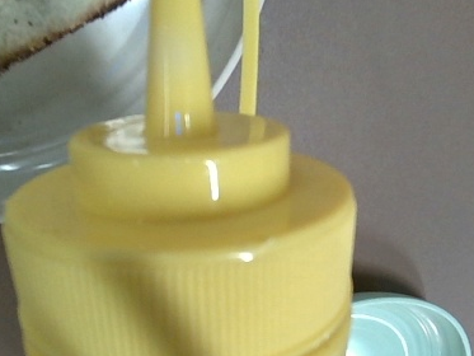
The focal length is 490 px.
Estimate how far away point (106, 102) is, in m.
0.173
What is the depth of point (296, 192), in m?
0.085
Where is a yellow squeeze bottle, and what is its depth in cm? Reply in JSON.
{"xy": [179, 258], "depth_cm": 5.8}
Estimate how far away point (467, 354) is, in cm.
30.2
